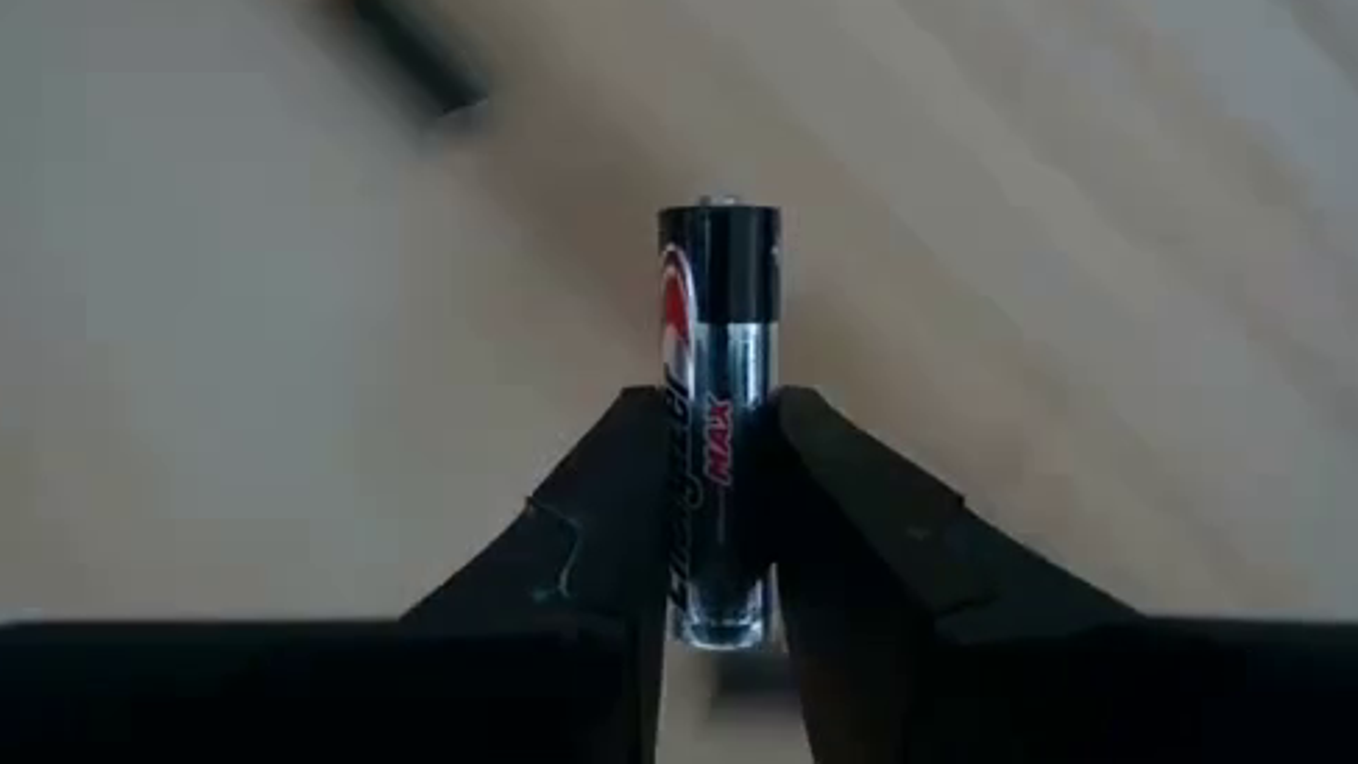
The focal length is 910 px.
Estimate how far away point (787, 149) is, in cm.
17.9
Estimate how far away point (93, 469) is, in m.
0.177
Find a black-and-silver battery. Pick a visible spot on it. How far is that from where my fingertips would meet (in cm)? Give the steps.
Where the fingertips would meet: at (719, 420), depth ≈ 10.9 cm
Black-and-silver battery: at (718, 235), depth ≈ 9.5 cm
Forward = object depth - fingertip depth = 9.5 - 10.9 = -1.4 cm
Right of the fingertips ≈ -0.1 cm
Down from the fingertips ≈ -2.2 cm
Total distance = √(forward² + right² + down²) = √((-1.4)² + (-0.1)² + (-2.2)²) = 2.6 cm
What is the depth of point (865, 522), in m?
0.070
